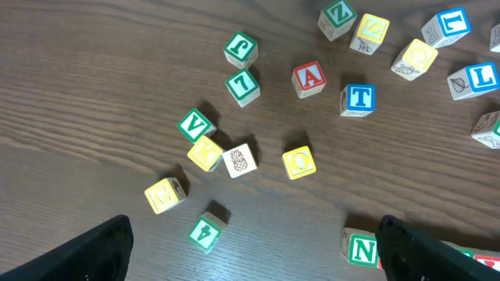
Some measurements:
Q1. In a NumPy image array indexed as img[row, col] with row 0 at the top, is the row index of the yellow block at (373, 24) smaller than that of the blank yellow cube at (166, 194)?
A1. yes

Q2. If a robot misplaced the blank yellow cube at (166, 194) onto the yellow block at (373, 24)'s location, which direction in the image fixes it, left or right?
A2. left

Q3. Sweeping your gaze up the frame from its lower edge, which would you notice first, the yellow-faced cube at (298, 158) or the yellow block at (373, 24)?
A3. the yellow-faced cube

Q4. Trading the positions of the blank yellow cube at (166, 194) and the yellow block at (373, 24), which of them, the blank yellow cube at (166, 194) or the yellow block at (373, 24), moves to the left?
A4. the yellow block

